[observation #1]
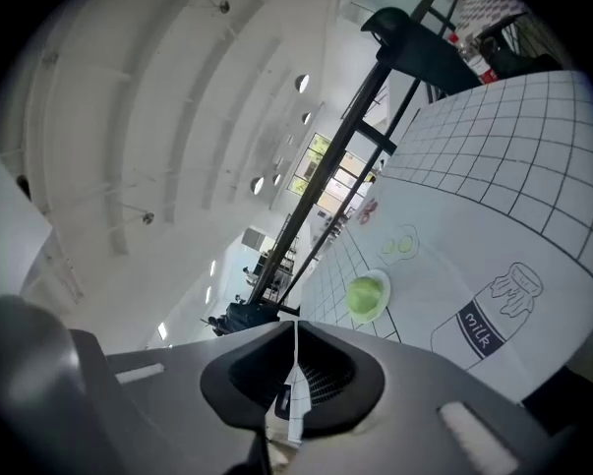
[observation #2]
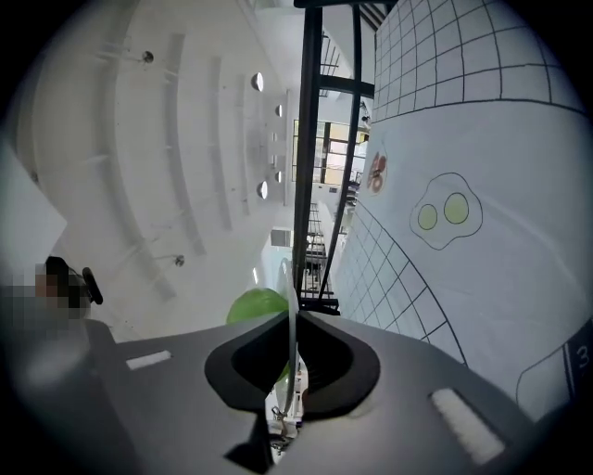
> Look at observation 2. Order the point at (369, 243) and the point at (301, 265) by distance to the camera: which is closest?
the point at (369, 243)
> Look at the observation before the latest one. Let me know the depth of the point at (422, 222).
31.4 centimetres
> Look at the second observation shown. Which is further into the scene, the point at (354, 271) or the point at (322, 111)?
the point at (322, 111)
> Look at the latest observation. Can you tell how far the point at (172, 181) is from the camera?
215.3 centimetres
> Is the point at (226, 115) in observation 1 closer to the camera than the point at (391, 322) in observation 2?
no
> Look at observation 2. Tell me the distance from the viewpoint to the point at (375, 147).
39.1 centimetres
